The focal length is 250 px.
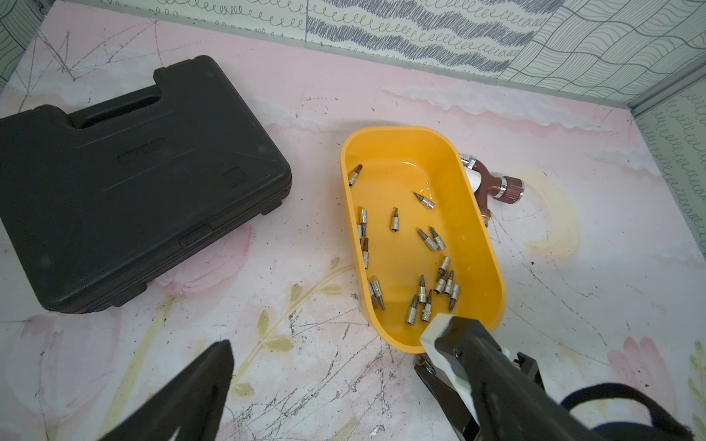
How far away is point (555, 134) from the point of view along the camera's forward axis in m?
0.491

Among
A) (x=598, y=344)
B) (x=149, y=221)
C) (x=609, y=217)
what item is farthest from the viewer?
(x=609, y=217)

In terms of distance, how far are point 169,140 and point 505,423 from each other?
0.320 metres

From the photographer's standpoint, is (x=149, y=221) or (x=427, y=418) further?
(x=427, y=418)

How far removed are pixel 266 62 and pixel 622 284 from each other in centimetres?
66.3

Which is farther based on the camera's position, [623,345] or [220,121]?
[623,345]

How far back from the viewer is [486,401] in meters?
0.084

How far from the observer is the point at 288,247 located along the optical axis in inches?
12.09

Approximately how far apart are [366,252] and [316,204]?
9.1 centimetres

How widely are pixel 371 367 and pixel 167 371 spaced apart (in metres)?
0.207

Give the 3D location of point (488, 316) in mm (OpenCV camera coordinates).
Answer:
(154, 105, 273)

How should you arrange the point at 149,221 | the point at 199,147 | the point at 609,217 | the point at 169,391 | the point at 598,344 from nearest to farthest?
the point at 169,391 < the point at 149,221 < the point at 199,147 < the point at 598,344 < the point at 609,217

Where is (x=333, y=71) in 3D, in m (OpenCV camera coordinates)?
(-0.026, -0.230, 0.424)

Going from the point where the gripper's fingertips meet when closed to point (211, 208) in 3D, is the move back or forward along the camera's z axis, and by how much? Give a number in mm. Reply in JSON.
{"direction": "forward", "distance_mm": 145}

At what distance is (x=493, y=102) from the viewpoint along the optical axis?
19.04 inches

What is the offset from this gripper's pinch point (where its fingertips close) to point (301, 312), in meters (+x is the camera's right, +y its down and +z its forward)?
(-0.054, 0.055, 0.190)

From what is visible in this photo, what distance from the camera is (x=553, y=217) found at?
415 mm

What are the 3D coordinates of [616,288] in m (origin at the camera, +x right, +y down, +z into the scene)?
(0.423, 0.110, 0.390)

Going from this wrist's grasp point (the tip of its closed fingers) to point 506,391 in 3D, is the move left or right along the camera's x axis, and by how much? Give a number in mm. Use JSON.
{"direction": "right", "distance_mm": 47}

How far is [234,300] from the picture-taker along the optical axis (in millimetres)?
275

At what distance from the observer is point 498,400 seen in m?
0.079

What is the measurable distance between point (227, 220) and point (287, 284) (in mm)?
96

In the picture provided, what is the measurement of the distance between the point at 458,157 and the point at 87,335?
445mm

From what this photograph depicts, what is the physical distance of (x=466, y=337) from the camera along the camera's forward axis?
0.179 m

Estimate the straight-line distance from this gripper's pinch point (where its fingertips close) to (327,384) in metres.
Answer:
0.211

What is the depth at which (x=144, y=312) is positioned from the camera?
0.834 ft

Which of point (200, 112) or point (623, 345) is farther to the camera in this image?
point (623, 345)
